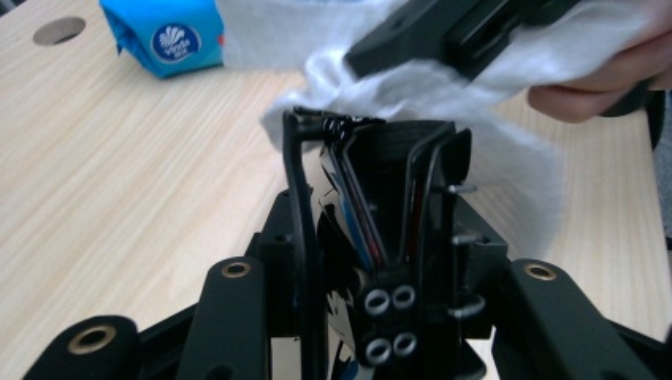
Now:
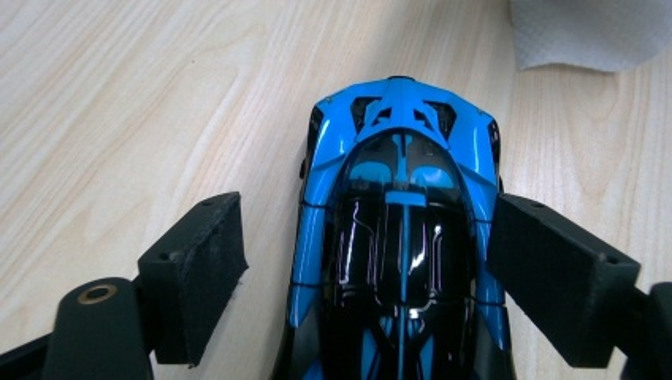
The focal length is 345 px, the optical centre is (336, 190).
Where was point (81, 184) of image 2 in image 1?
[164, 255]
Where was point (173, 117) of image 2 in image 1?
[230, 207]
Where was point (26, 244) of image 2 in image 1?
[126, 298]
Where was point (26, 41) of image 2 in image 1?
[125, 148]
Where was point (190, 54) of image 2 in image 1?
[242, 160]
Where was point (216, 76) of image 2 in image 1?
[260, 177]
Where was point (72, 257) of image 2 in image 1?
[158, 309]
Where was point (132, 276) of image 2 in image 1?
hidden
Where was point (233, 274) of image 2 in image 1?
on the gripper
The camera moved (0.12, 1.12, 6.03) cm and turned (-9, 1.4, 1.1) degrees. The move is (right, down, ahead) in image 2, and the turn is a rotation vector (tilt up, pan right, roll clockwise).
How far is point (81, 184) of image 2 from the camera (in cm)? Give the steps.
Same point in image 1: (164, 255)
Lens distortion: small
Corrected for the turn = (164, 255) rotated by (9, -1.4, -1.1) degrees = (157, 204)
Parallax in x = 157 - 81 = 76 px
Pixels from centre = 157 - 336 = -179 px
Depth = (focal length × move right - pixels from centre × move ahead) / parallax = (345 × 0.12 - (-179) × 6.03) / 76 = (41.4 - (-1079.37)) / 76 = 1120.77 / 76 = 14.7 cm
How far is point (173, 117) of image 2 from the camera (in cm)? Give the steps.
Same point in image 1: (230, 207)
Lens distortion: small
Corrected for the turn = (230, 207) rotated by (9, -1.4, -1.1) degrees = (220, 155)
Parallax in x = 220 - 173 = 47 px
Pixels from centre = 220 - 336 = -116 px
Depth = (focal length × move right - pixels from centre × move ahead) / parallax = (345 × 0.12 - (-116) × 6.03) / 47 = (41.4 - (-699.48)) / 47 = 740.88 / 47 = 15.8 cm
